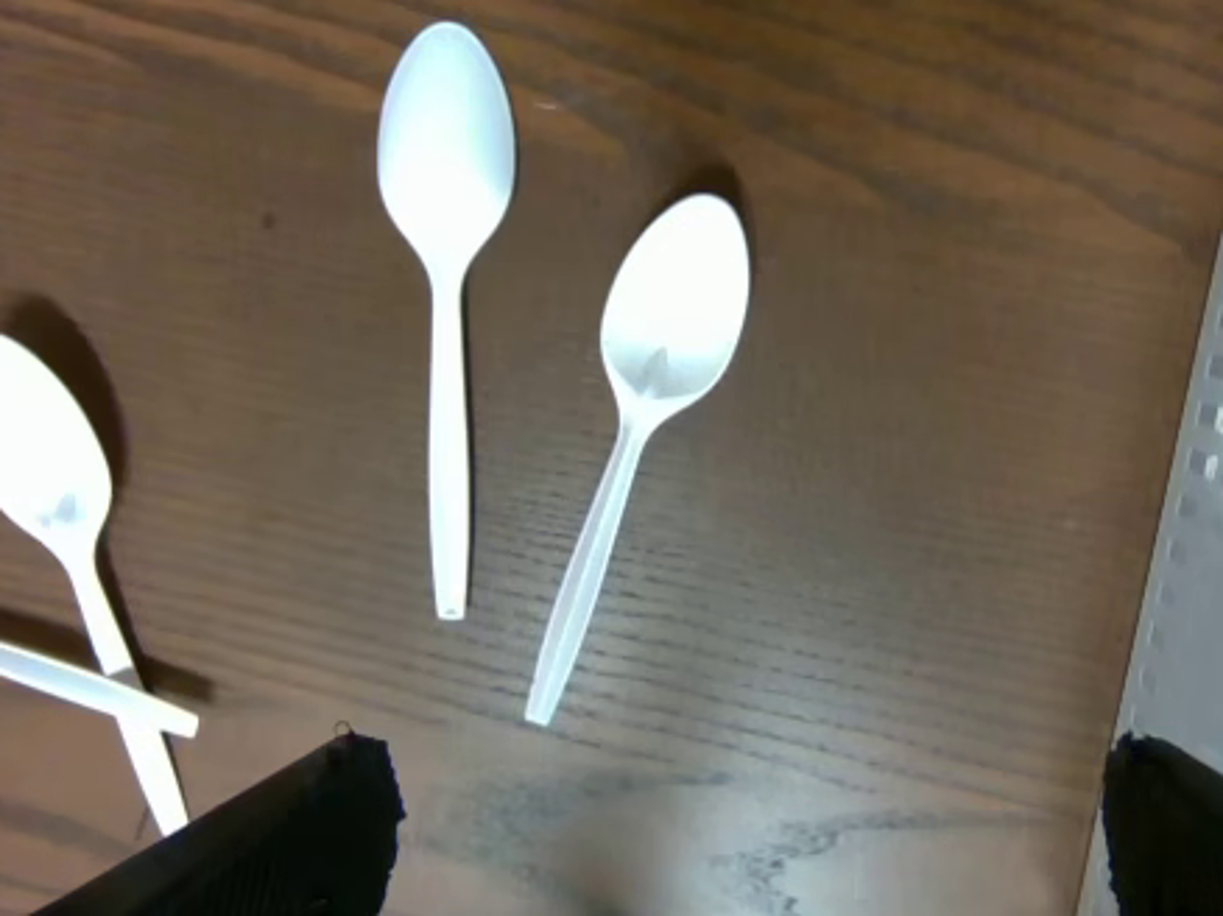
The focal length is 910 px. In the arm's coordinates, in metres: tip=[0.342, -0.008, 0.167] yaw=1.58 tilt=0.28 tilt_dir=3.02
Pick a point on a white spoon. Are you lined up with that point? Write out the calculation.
White spoon: at (18, 417)
Where the gripper would land: (716, 470)
Gap right in the picture ≈ -0.196 m
Gap up in the picture ≈ 0.018 m
Picture right, in the arm's axes = (cos(yaw), sin(yaw)) = (cos(1.58), sin(1.58)) = (-0.009, 1.000)
Picture up, in the arm's axes = (-sin(yaw), cos(yaw)) = (-1.000, -0.009)
Move = gap right × picture right + gap up × picture up = -0.196 × (-0.009, 1.000) + 0.018 × (-1.000, -0.009) = (-0.016, -0.196) m
Target = tip + move = (0.342, -0.008) + (-0.016, -0.196) = (0.326, -0.204) m
Length of the move = √((-0.016)² + (-0.196)²) = 0.197 m
Lined up (within 0.02 m)? 0.197 ≥ 0.02, so no
